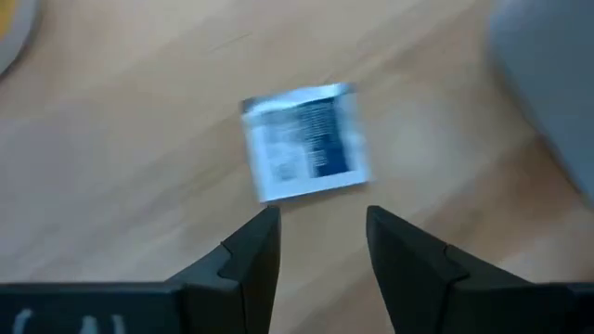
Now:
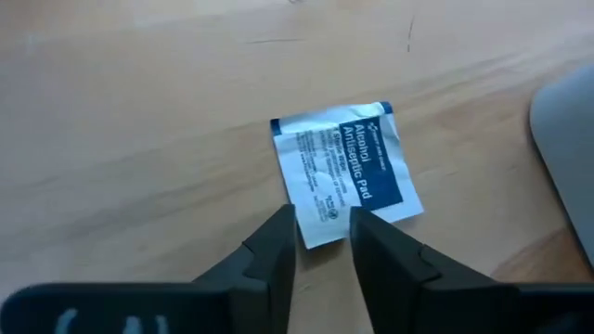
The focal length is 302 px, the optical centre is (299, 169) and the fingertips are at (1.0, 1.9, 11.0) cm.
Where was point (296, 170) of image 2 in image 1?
[259, 141]
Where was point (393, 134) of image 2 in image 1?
[346, 111]
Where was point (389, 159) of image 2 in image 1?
[343, 133]
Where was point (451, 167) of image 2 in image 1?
[407, 104]
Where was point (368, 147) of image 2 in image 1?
[325, 122]
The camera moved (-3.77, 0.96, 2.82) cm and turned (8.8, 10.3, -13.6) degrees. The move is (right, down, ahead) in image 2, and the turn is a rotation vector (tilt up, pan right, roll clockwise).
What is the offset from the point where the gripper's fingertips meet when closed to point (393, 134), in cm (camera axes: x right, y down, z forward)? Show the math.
Match in image 1: (346, 111)
Lens distortion: small
With the camera's turn undone = (346, 111) rotated by (-8.8, -10.3, 13.6) degrees = (298, 164)
Parallax in x = 298 - 393 = -95 px
Pixels from centre = 298 - 299 = -1 px
Depth = (focal length * move right - pixels from centre * move ahead) / parallax = (302 * (-3.77) - (-1) * 2.82) / (-95) = (-1138.54 - (-2.82)) / (-95) = -1135.72 / (-95) = 12.0 cm
Right of the camera = (x - centre x) * depth / focal length = (393 - 299) * 12.0 / 302 = 3.7 cm
Down from the camera = (y - centre y) * depth / focal length = (134 - 169) * 12.0 / 302 = -1.4 cm
From the fingertips = (right, down, depth) - fingertips = (3.7, -1.4, 12.0) - (1.0, 1.9, 11.0) = (2.7, -3.3, 1.0) cm
Between the fingers? no
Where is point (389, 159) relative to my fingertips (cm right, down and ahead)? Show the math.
Match in image 1: (343, 133)
Lens distortion: small
With the camera's turn undone = (343, 133) rotated by (-8.8, -10.3, 13.6) degrees = (290, 184)
Parallax in x = 290 - 389 = -99 px
Pixels from centre = 290 - 299 = -9 px
Depth = (focal length * move right - pixels from centre * move ahead) / parallax = (302 * (-3.77) - (-9) * 2.82) / (-99) = (-1138.54 - (-25.38)) / (-99) = -1113.16 / (-99) = 11.2 cm
Right of the camera = (x - centre x) * depth / focal length = (389 - 299) * 11.2 / 302 = 3.3 cm
Down from the camera = (y - centre y) * depth / focal length = (159 - 169) * 11.2 / 302 = -0.4 cm
From the fingertips = (right, down, depth) - fingertips = (3.3, -0.4, 11.2) - (1.0, 1.9, 11.0) = (2.3, -2.3, 0.2) cm
Between the fingers? no
